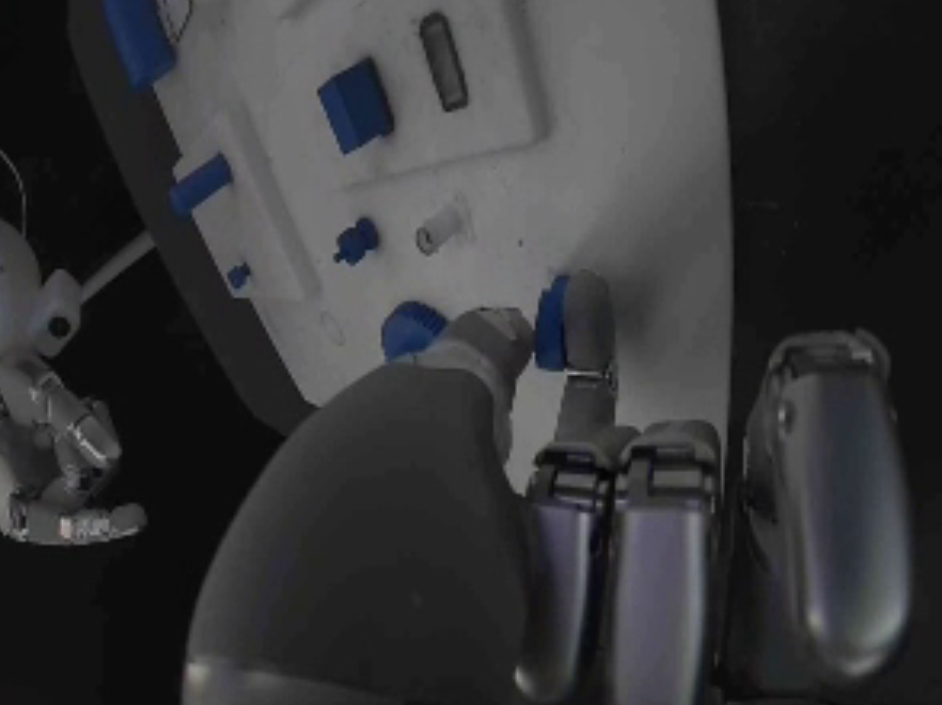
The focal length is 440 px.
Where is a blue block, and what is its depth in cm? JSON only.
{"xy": [357, 107], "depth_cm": 13.3}
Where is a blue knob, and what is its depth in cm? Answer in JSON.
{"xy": [360, 238], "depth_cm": 19.8}
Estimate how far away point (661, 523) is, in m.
0.07
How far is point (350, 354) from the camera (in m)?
0.30
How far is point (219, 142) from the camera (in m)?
0.22
